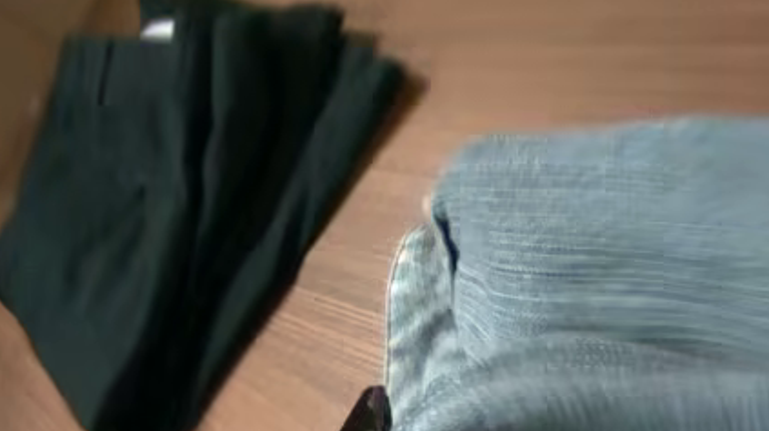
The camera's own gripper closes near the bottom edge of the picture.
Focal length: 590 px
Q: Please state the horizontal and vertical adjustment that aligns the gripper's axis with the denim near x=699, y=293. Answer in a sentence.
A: The gripper should go 8 cm to the right and 3 cm down.
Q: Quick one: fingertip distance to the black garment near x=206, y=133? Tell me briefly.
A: roughly 25 cm
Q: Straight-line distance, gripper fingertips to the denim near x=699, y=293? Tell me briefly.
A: Estimated at 12 cm.
